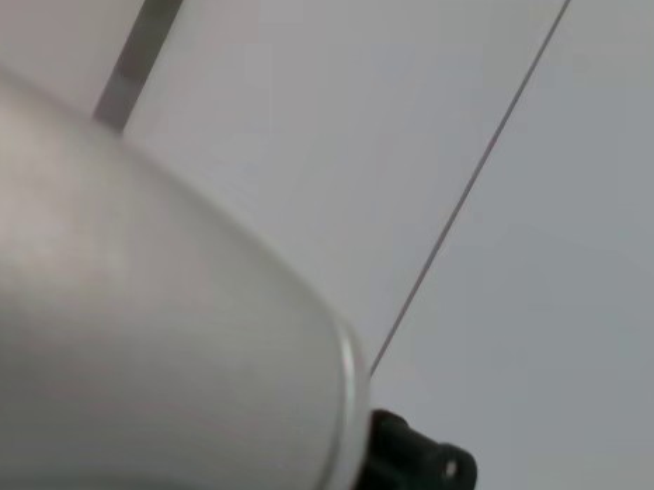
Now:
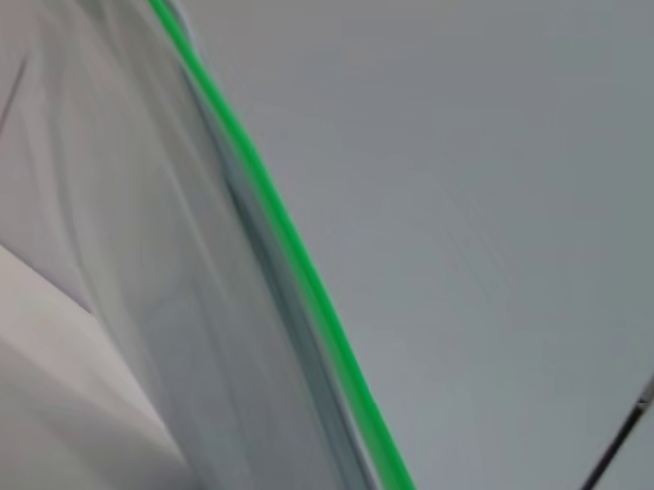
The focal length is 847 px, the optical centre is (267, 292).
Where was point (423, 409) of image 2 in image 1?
out of view
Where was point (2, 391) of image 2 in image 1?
out of view
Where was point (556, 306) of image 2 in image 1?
out of view
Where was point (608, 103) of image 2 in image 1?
out of view
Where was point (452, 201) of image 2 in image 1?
out of view
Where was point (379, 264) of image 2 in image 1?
out of view
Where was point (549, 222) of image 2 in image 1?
out of view
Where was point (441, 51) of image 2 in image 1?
out of view
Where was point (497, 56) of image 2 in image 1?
out of view
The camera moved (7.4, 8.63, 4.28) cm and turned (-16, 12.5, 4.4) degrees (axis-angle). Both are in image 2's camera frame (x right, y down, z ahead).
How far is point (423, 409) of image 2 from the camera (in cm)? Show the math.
In image 1: out of view, so can't triangulate
Estimated depth ≈ 39.1 cm
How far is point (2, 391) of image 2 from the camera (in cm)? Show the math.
In image 1: out of view, so can't triangulate
Estimated depth ≈ 42.6 cm
